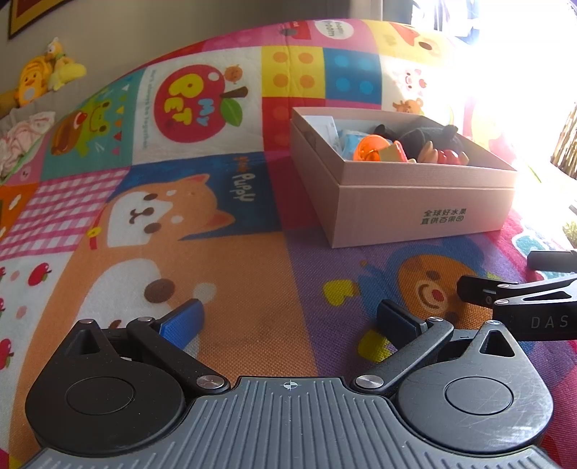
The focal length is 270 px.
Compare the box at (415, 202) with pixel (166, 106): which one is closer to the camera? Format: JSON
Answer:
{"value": "box at (415, 202)"}
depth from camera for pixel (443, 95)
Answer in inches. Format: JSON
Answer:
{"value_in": 15.6}
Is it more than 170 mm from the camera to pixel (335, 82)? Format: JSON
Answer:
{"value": true}
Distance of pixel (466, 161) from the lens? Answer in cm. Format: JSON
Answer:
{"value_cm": 20.8}
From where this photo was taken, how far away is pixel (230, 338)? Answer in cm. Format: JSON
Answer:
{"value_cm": 14.0}
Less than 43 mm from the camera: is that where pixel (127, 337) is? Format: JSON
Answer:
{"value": false}
